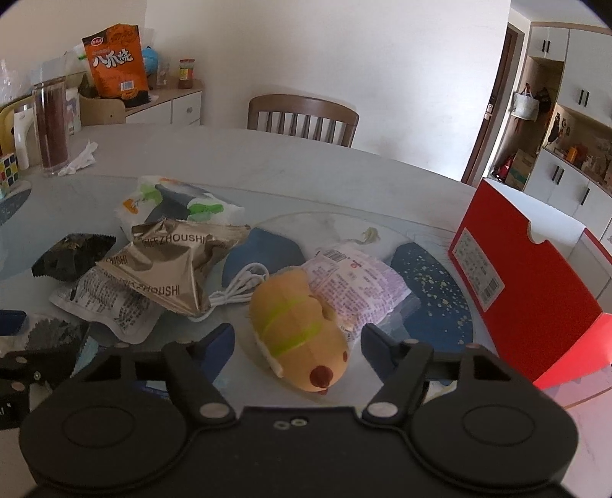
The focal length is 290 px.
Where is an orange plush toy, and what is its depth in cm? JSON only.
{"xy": [298, 329], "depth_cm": 15.4}
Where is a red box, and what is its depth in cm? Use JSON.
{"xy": [516, 276], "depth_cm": 20.6}
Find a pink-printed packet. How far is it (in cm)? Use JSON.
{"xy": [355, 283], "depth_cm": 19.1}
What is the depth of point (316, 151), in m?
0.54
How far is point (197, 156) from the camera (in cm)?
43.6
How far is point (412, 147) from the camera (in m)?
1.18
